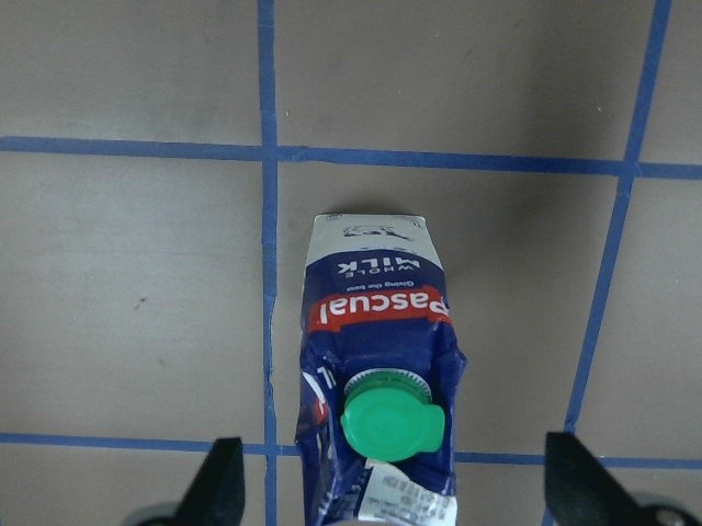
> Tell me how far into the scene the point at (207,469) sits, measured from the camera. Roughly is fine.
126 millimeters.
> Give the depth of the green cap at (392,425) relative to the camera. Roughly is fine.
176 millimeters.
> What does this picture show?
A carton of Pascual whole milk with a green cap sits between dark gripper fingers on a pale surface marked with blue lines.
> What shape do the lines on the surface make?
A grid of four-sided cells
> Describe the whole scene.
A mostly dark blue milk carton with a white top section, a red brand label and a green cap is on a pale, greyish surface. Blue lines cross the surface to form a grid. Two dark, blurry gripper fingers show at the bottom, one on each side of the carton.
